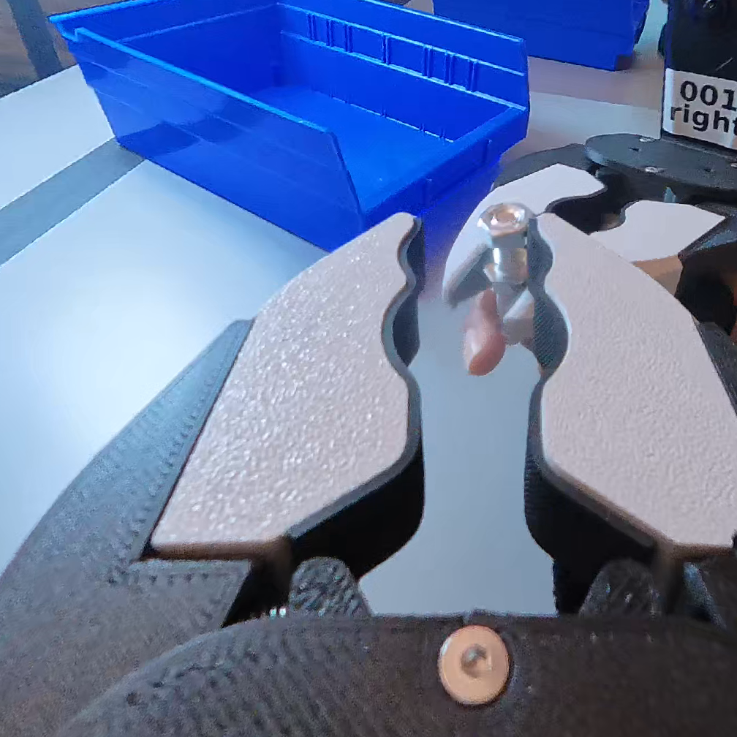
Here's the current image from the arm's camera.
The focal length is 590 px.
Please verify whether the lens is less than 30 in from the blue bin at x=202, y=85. Yes.
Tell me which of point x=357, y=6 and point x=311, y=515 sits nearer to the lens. Point x=311, y=515.
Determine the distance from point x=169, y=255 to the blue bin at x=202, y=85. 4.4 in.
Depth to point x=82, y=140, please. 20.5 in.
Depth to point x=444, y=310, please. 14.1 in.
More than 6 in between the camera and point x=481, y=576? Yes.
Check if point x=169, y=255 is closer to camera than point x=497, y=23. Yes.
